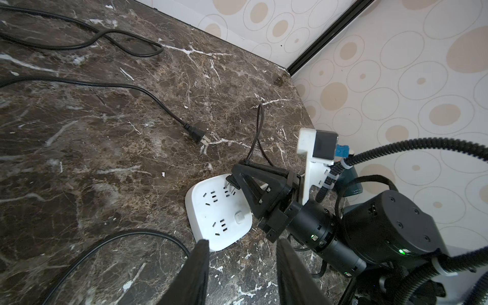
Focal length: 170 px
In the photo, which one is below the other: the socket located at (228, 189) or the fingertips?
The fingertips appear below the socket located at (228, 189) in the photo.
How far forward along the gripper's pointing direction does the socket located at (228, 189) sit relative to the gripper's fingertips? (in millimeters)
Roughly 166 millimeters ahead of the tips.
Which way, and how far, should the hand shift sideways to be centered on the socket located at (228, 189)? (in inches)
0.9 inches to the left or so.
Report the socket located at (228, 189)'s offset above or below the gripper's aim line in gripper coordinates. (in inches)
It's 3.7 inches down in the gripper's frame.
